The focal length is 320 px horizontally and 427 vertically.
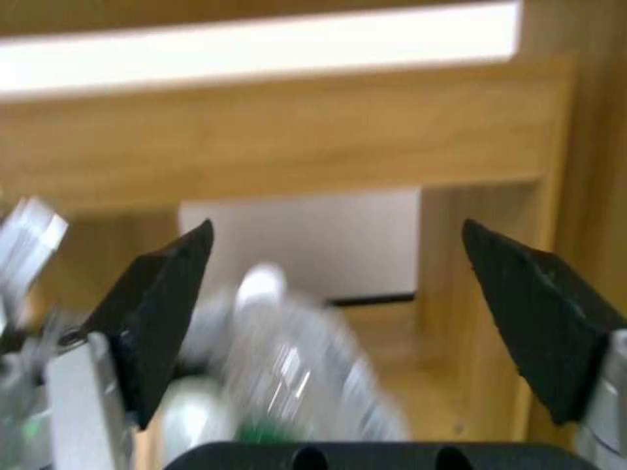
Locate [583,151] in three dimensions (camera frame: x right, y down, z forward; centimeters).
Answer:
(32.6, -7.3, 38.5)

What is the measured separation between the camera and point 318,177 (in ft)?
1.070

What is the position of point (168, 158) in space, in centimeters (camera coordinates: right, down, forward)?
(-15.0, -5.5, 31.8)

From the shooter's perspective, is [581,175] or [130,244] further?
[130,244]

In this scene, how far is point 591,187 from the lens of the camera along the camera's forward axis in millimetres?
378

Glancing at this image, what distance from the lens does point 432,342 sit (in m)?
0.646

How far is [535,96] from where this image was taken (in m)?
0.312

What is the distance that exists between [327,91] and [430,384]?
0.456 meters

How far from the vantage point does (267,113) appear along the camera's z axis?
0.311 meters

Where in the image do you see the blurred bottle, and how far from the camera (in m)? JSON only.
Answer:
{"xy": [294, 366], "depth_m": 0.221}

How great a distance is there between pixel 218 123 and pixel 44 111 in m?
0.170

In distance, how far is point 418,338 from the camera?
2.203 ft

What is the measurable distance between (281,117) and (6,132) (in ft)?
0.892

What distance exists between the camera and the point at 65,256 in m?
0.393

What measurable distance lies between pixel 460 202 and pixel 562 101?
0.210m

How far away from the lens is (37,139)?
0.311 m

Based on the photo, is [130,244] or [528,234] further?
[130,244]
